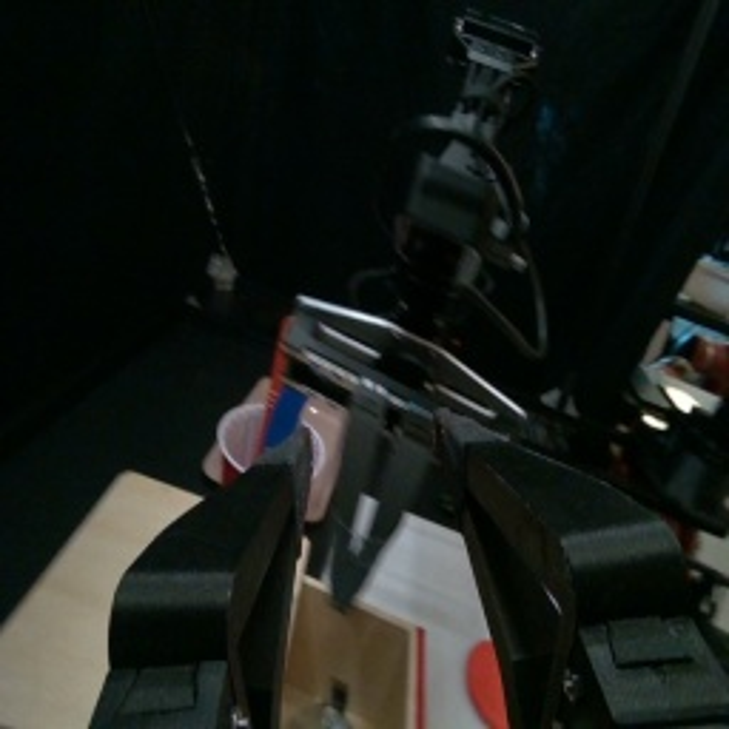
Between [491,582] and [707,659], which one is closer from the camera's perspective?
[707,659]

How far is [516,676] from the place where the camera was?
0.099m

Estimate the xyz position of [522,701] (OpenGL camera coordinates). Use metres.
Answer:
(0.035, -0.056, -0.098)

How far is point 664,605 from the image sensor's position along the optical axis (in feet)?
0.235

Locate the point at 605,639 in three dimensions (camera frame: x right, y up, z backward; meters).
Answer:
(0.038, -0.033, -0.070)

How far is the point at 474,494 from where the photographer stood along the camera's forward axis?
114 mm

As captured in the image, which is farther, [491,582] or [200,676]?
[491,582]

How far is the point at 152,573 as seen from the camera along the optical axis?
0.242 ft

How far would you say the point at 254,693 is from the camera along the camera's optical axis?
9.7cm

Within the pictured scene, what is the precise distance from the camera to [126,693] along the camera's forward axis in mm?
68

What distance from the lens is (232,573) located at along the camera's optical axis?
73 millimetres

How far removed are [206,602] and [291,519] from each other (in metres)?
0.047

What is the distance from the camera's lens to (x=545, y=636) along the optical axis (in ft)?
0.333

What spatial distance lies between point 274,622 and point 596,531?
7.3 cm

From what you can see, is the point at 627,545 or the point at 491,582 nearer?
the point at 627,545

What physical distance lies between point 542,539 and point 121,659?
0.235 feet

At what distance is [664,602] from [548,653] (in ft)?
0.112

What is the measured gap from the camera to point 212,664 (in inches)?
2.73

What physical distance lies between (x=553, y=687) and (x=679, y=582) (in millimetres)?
26

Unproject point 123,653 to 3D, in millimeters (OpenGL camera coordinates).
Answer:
(-38, -34, -69)

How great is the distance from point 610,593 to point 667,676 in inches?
0.41
